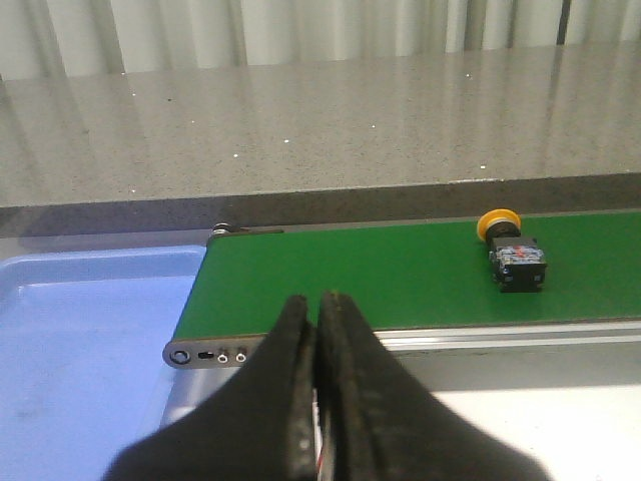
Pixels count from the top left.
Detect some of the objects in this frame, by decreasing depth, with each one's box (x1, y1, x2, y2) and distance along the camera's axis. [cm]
1. blue tray: [0, 247, 204, 481]; 44.7 cm
2. green board: [174, 211, 641, 340]; 42.8 cm

